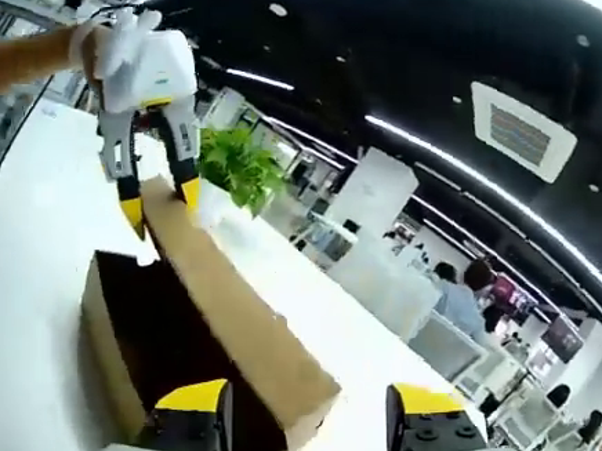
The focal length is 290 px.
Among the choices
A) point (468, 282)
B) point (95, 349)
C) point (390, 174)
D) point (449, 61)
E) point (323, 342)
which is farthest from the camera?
point (390, 174)

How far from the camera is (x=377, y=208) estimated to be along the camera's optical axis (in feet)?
17.891

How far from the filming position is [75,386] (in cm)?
20.0

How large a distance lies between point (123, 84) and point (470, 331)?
176.9 centimetres

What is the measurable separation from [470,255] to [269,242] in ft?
15.301

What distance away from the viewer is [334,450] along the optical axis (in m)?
0.338

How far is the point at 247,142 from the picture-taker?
855mm

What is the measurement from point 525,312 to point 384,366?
3.014 m

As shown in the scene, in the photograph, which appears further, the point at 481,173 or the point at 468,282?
the point at 481,173

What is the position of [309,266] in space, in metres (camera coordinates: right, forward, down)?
(0.038, 1.194, 0.170)

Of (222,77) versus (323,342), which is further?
(222,77)

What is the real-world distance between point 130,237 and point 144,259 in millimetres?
78

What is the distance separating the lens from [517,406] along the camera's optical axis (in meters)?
1.704

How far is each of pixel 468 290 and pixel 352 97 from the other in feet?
10.979

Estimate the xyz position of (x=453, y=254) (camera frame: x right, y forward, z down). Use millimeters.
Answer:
(2753, 4735, 468)

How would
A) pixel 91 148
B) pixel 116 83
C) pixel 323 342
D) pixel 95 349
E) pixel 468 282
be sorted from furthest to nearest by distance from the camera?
1. pixel 468 282
2. pixel 91 148
3. pixel 323 342
4. pixel 95 349
5. pixel 116 83

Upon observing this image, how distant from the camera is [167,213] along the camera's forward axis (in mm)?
256

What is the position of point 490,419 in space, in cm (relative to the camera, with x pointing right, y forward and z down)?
(212.2, 214.5, 206.0)

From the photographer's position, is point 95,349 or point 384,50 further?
point 384,50

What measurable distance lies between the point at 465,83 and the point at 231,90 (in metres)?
4.751

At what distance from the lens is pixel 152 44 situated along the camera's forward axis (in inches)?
6.33

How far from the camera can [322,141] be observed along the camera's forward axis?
213.58 inches

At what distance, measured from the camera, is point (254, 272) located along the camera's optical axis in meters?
0.797
